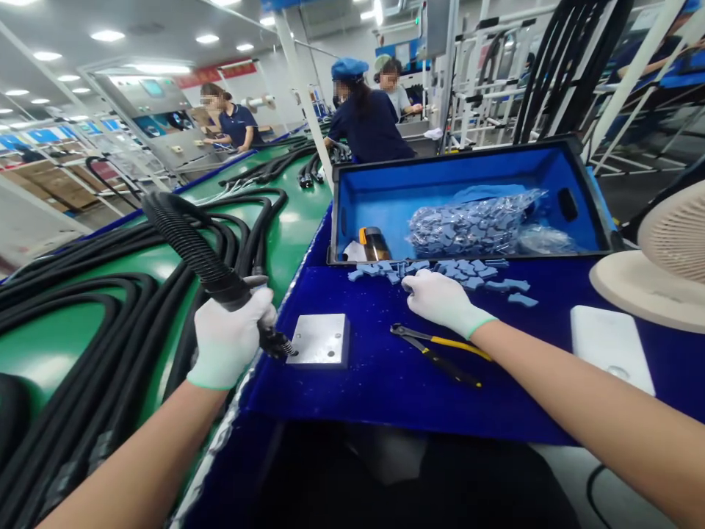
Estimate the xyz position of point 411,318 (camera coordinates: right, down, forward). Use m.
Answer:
(0.111, 0.135, 0.436)

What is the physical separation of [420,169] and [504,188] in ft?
0.817

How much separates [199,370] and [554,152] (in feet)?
3.188

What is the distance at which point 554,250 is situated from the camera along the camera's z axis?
0.571 meters

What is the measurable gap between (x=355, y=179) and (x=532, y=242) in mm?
569

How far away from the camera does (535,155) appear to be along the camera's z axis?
64.1cm

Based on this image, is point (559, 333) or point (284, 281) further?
point (284, 281)

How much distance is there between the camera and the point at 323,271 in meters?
0.593

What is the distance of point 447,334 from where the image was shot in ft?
1.268

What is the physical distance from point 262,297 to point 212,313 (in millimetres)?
62

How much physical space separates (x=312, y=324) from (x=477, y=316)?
268mm

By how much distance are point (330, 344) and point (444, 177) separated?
2.385 ft

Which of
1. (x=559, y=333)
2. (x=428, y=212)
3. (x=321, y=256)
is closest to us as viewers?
(x=559, y=333)

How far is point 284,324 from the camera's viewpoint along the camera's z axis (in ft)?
1.579

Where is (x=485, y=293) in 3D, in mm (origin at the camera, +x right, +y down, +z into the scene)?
(264, 77, 456)

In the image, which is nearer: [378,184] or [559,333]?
[559,333]

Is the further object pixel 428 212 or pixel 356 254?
pixel 356 254

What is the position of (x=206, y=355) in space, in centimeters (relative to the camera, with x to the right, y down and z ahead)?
(-16.6, 13.6, 26.4)

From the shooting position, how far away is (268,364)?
421 millimetres

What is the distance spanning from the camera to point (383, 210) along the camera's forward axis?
77.0 cm

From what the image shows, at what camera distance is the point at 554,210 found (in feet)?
2.131

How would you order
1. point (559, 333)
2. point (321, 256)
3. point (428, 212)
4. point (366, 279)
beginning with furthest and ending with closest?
1. point (321, 256)
2. point (428, 212)
3. point (366, 279)
4. point (559, 333)

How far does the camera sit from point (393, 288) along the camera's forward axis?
505mm
